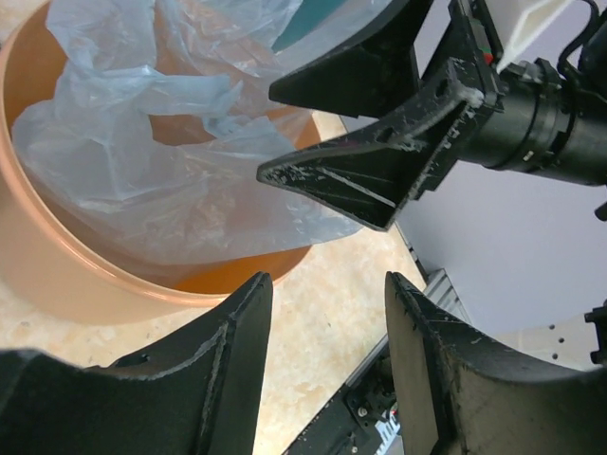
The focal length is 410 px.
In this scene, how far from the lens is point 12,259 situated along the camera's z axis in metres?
0.32

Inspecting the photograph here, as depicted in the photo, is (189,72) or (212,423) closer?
(212,423)

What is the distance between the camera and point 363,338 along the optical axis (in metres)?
0.68

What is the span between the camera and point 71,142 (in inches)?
7.47

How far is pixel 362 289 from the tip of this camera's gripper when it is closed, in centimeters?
57.7

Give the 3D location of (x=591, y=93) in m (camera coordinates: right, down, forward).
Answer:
(0.150, -0.070, 0.203)

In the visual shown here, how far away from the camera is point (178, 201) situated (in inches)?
10.33

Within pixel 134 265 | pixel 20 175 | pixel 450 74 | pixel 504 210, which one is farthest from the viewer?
pixel 504 210

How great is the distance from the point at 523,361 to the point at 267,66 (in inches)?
11.94

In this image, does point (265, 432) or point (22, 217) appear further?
point (265, 432)

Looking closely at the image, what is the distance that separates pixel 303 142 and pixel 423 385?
0.31 m

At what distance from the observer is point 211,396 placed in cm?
7.5

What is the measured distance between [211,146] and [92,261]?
9.5 centimetres

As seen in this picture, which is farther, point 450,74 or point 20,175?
point 20,175

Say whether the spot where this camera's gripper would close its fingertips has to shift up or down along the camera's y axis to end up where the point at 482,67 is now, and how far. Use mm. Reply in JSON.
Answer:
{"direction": "up", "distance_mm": 85}

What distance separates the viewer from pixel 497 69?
6.98 inches

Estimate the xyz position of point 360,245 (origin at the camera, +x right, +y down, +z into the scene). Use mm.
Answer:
(106, 32, 746)

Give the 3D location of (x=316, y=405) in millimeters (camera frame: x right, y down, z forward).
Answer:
(19, 252, 579)

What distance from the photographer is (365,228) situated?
30.18 inches

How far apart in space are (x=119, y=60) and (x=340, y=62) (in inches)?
4.94

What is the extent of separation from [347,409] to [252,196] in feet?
1.47

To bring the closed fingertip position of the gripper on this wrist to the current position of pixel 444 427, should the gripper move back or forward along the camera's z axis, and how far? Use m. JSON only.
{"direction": "back", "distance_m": 0.079}

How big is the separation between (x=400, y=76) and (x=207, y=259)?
0.18 meters

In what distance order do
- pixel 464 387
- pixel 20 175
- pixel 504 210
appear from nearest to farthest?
pixel 464 387 < pixel 20 175 < pixel 504 210

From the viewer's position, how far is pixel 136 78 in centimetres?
17.7

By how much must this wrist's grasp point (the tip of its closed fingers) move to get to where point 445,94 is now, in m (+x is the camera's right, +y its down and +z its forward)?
(0.048, -0.073, 0.012)

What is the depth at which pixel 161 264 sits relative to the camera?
0.970ft
